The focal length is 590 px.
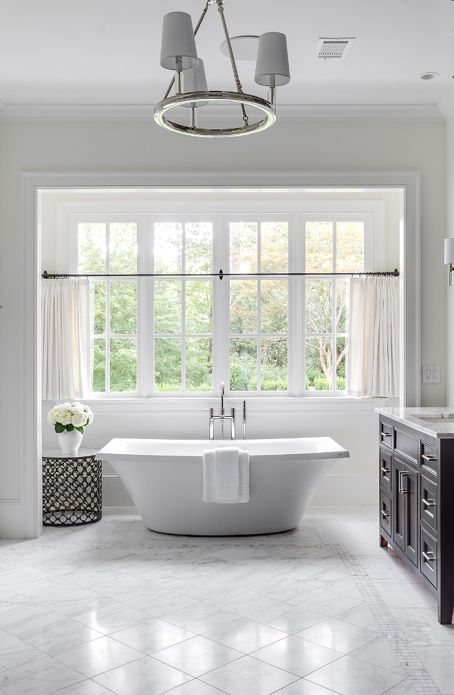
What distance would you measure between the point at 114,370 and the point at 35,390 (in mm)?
1132

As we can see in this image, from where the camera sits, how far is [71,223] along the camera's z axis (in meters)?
5.15

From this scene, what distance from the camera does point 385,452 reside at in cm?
359

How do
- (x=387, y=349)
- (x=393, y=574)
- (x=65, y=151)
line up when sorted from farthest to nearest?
(x=387, y=349)
(x=65, y=151)
(x=393, y=574)

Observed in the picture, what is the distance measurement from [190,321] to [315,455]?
1.84 metres

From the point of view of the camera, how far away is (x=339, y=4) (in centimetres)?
282

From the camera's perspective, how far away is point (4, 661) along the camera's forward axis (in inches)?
95.7

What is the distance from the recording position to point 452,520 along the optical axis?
2.65 metres

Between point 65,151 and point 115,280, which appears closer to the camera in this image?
point 65,151

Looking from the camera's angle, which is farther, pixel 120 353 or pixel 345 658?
pixel 120 353

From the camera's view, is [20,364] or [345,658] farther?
[20,364]

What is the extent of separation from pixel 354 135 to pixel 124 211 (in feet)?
6.85

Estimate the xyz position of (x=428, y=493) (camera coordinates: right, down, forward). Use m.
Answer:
(0.96, 0.69, 2.82)

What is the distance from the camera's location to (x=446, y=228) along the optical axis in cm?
404

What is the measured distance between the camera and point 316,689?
2205 mm

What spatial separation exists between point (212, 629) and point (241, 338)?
2831 millimetres

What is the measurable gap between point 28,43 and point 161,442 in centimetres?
286

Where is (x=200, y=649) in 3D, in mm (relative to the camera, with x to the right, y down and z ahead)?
(-112, 1284, 2514)

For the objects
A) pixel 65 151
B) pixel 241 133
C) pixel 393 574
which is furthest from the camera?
pixel 65 151

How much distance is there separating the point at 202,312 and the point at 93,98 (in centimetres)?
197

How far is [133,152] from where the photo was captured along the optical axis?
407 centimetres

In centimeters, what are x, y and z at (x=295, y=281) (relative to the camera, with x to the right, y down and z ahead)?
(59, -58, 513)

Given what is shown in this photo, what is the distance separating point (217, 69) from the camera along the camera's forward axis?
3527mm
